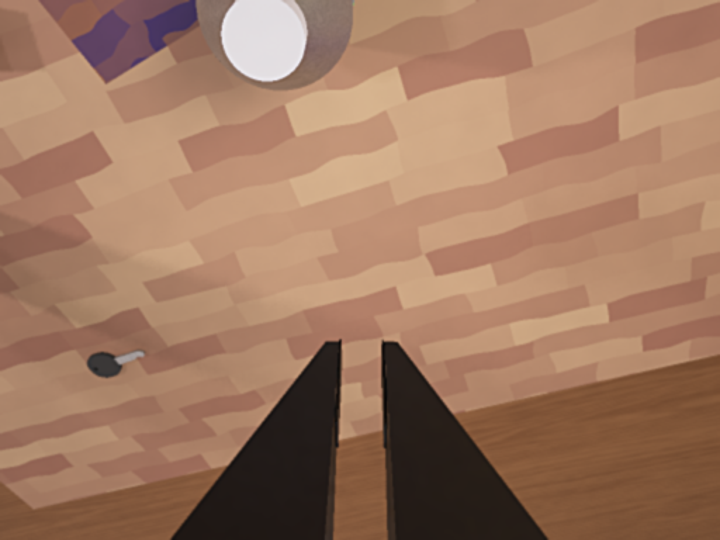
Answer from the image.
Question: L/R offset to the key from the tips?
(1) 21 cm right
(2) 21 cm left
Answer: 2

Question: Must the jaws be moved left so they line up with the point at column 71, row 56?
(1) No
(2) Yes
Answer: 2

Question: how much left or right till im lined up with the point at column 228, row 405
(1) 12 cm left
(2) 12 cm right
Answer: 1

